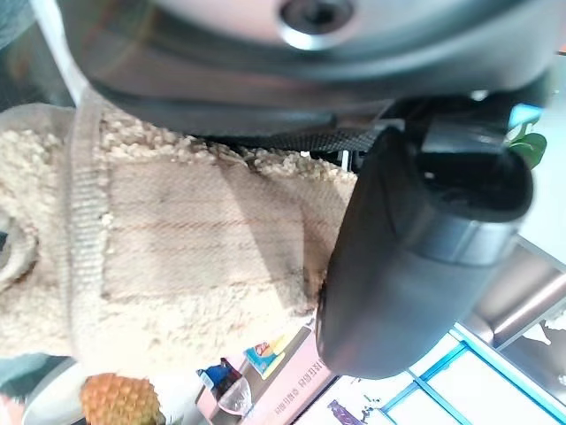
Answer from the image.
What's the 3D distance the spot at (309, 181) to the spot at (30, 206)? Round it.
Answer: The real-world distance between the spot at (309, 181) and the spot at (30, 206) is approximately 0.09 meters.
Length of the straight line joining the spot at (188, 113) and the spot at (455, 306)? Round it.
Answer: The vector from the spot at (188, 113) to the spot at (455, 306) has a length of 0.08 meters.
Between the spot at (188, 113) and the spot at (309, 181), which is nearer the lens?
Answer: Of the spot at (188, 113) and the spot at (309, 181), the one nearer the lens is the spot at (188, 113).
